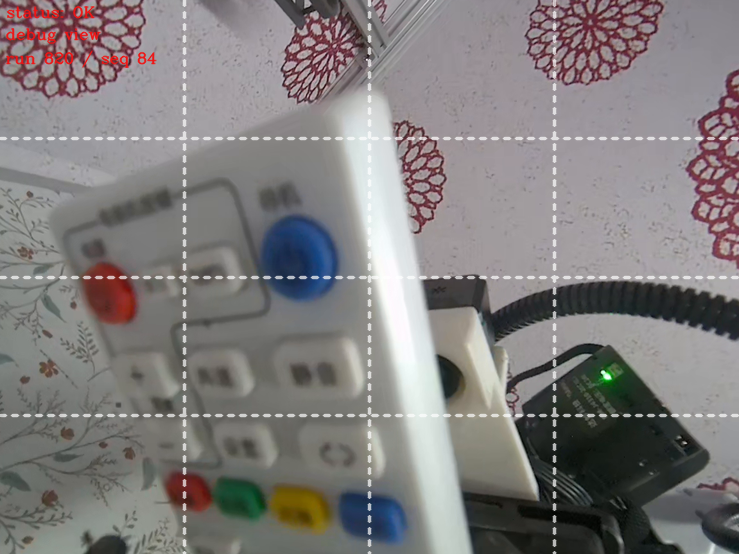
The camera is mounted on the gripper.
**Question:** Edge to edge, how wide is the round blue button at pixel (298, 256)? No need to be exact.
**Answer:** around 1 centimeter

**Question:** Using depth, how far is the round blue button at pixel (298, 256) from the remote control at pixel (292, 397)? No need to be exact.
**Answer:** around 2 centimeters

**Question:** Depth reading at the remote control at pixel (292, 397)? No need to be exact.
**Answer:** around 7 centimeters

